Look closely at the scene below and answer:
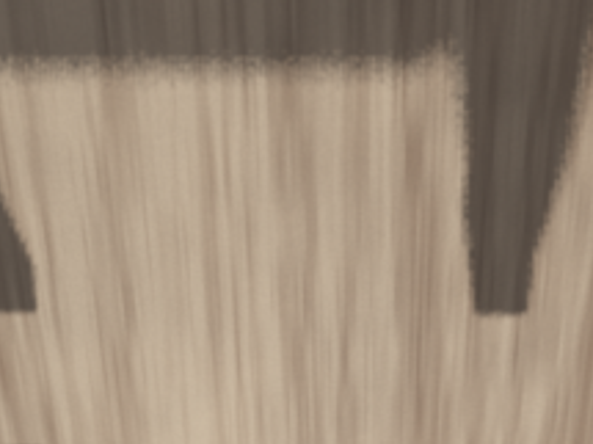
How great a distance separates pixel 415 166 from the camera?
5.63 inches

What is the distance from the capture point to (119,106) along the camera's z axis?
0.443ft

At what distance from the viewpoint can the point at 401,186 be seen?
0.144 meters

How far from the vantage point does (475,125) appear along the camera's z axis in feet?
0.465

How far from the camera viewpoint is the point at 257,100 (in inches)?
5.39

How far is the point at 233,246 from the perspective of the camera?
0.144 m

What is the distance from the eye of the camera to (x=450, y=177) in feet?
0.473

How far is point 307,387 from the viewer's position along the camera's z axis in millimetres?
154
